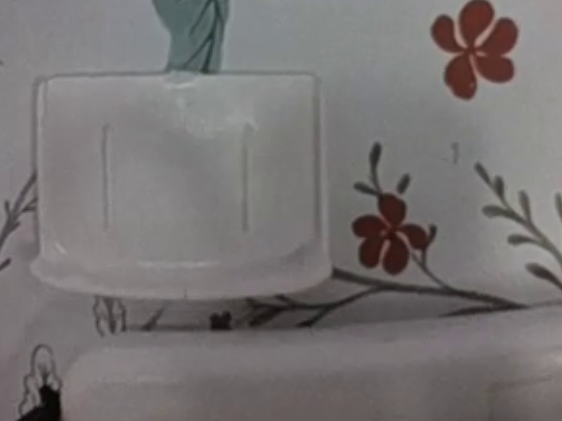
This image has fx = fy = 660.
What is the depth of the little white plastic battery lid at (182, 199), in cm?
11.2
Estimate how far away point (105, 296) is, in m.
0.10
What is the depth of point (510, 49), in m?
0.11
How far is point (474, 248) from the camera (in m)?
0.11
